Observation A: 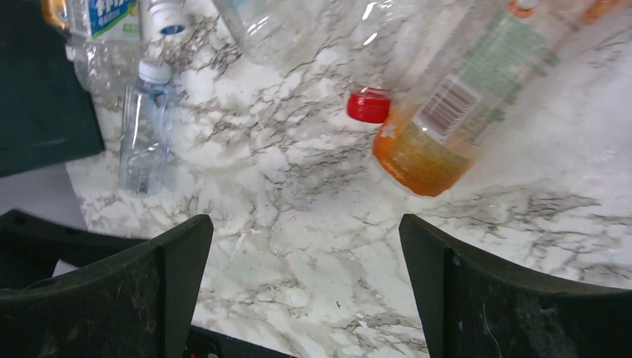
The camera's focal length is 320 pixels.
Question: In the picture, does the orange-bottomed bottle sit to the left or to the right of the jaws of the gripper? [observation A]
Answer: right

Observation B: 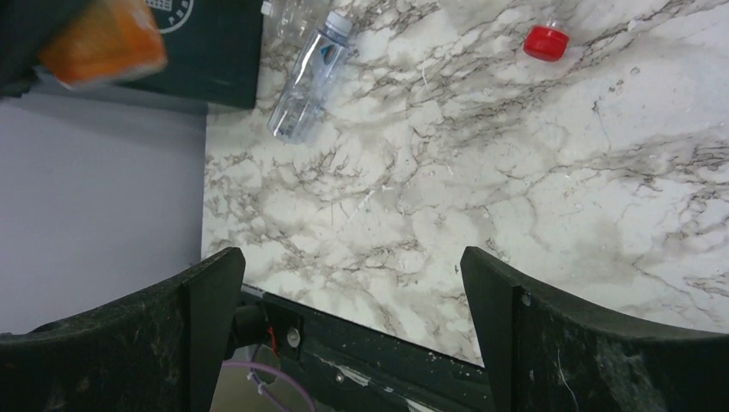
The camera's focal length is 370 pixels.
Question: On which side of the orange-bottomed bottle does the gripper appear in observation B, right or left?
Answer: right

